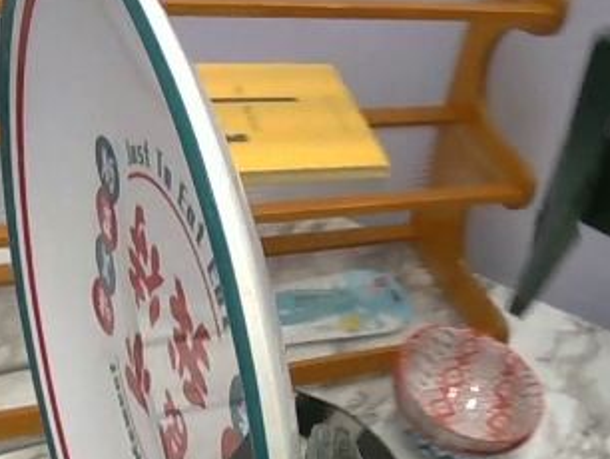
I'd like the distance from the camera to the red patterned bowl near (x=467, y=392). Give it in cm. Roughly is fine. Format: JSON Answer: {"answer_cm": 65}
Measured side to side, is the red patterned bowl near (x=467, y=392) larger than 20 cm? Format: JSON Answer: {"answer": false}
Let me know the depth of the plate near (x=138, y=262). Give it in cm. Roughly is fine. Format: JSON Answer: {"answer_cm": 19}
